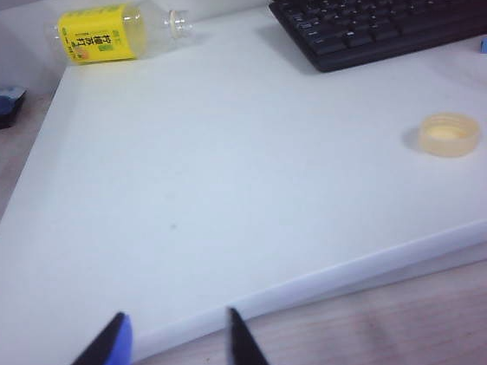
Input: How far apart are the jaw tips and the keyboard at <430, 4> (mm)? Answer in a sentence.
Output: I'd put it at 400mm.
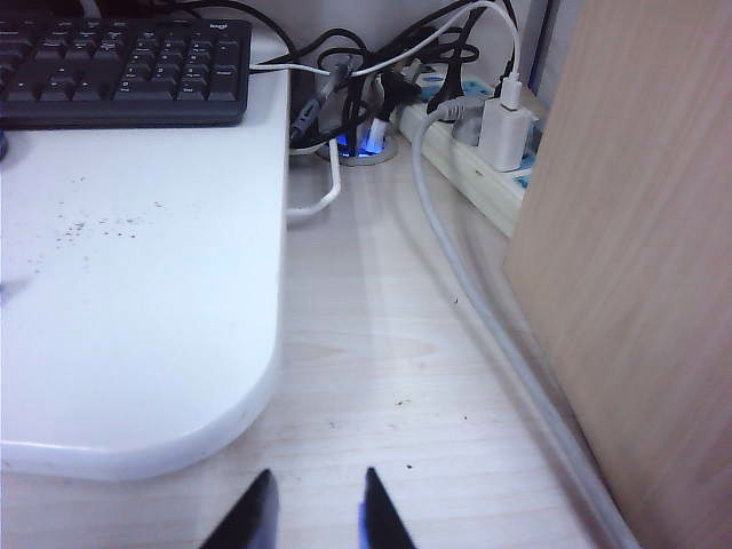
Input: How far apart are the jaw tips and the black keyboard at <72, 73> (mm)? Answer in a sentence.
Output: I'd put it at 354mm.
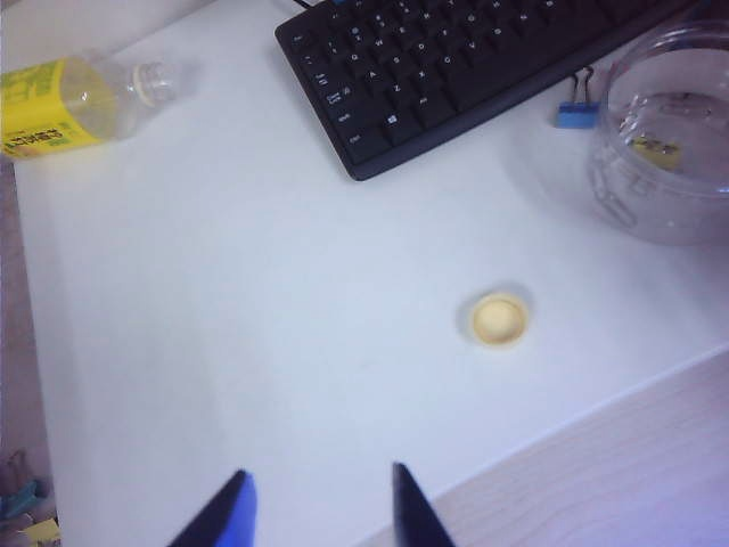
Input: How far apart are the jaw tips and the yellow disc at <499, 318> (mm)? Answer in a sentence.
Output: I'd put it at 224mm.
